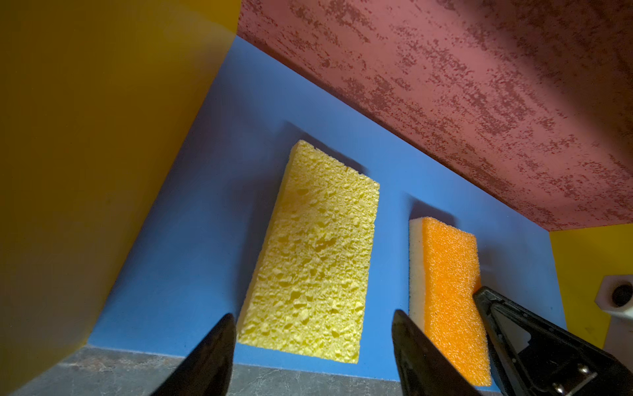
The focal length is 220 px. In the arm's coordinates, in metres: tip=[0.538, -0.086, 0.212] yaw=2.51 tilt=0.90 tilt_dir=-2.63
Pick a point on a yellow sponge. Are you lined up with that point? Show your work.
Yellow sponge: pixel (302, 314)
Going straight down, the gripper lands at: (285, 311)
Error right in the picture ≈ 0.010 m
Error up in the picture ≈ -0.002 m
Picture right, in the arm's axes = (cos(yaw), sin(yaw)) = (cos(2.51), sin(2.51)) = (-0.807, 0.590)
Picture up, in the arm's axes = (-sin(yaw), cos(yaw)) = (-0.590, -0.807)
Move = error right × picture right + error up × picture up = 0.010 × (-0.807, 0.590) + (-0.002) × (-0.590, -0.807) = (-0.007, 0.008) m
Goal = tip + move = (0.538, -0.086) + (-0.007, 0.008) = (0.531, -0.078) m
Distance to move = √((-0.007)² + 0.008²) = 0.011 m
Lined up (within 0.02 m)? 0.011 < 0.02, so yes
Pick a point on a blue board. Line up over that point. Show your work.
Blue board: pixel (183, 279)
Going straight down, the gripper lands at: (285, 311)
Error right in the picture ≈ -0.053 m
Error up in the picture ≈ 0.016 m
Picture right, in the arm's axes = (cos(yaw), sin(yaw)) = (cos(2.51), sin(2.51)) = (-0.807, 0.590)
Picture up, in the arm's axes = (-sin(yaw), cos(yaw)) = (-0.590, -0.807)
Move = error right × picture right + error up × picture up = -0.053 × (-0.807, 0.590) + 0.016 × (-0.590, -0.807) = (0.033, -0.044) m
Goal = tip + move = (0.538, -0.086) + (0.033, -0.044) = (0.571, -0.130) m
Distance to move = √(0.033² + (-0.044)²) = 0.055 m
Lined up before moving (within 0.02 m)? 0.055 ≥ 0.02, so no
